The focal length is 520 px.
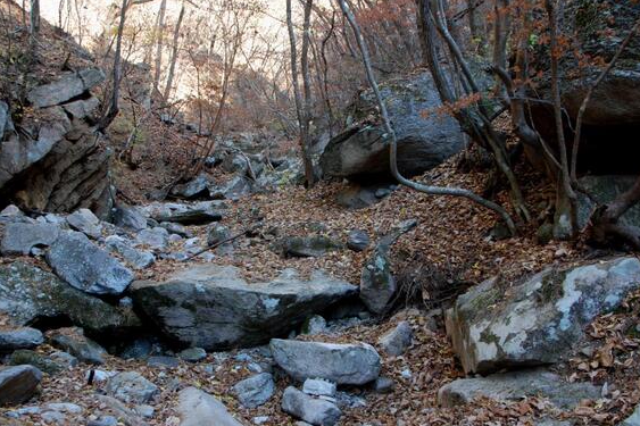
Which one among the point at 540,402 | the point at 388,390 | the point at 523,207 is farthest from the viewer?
the point at 523,207

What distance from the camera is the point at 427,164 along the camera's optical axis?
31.4 feet

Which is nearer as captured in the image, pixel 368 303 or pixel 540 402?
pixel 540 402

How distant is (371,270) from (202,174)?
837cm

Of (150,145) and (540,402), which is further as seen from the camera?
(150,145)

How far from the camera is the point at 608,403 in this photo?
3.65 meters

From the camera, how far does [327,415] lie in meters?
4.82

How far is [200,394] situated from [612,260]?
3.90 meters

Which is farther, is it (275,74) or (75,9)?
(275,74)

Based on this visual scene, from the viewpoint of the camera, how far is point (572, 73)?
535cm

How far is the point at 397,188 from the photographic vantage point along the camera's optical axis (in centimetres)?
956

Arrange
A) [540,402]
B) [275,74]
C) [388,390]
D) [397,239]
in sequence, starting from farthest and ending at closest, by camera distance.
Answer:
1. [275,74]
2. [397,239]
3. [388,390]
4. [540,402]

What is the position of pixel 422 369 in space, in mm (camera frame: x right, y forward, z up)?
(1065, 5421, -1634)

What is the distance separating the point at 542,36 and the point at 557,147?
147cm

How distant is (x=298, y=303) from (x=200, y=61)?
923 cm

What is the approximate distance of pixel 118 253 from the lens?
22.3 ft

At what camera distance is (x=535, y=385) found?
4.16m

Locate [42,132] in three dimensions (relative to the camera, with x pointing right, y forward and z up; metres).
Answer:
(-4.34, 8.19, 1.26)

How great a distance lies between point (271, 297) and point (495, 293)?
2557mm

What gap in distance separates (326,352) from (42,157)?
224 inches

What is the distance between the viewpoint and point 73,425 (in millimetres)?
3486

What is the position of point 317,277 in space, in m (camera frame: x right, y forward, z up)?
(-0.03, 6.90, -0.86)

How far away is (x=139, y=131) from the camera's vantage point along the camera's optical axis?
13.4 metres
